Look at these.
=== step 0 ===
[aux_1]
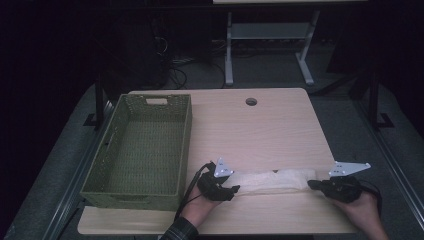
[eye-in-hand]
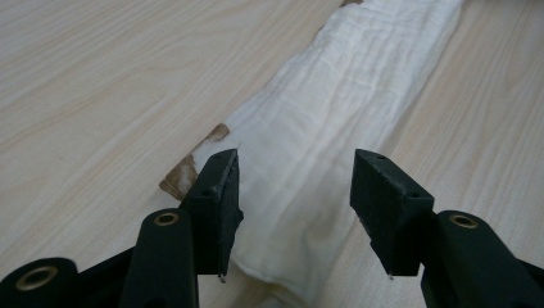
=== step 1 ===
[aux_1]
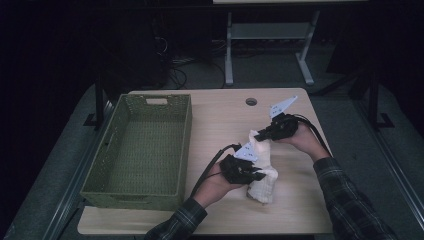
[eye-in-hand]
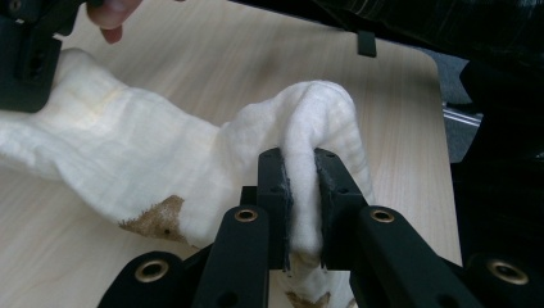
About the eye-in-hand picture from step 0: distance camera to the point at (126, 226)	12.5 cm
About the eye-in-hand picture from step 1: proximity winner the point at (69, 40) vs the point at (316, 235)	The point at (316, 235)
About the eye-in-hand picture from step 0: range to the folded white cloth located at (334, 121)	15.7 cm
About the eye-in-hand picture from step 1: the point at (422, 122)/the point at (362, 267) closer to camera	The point at (362, 267)
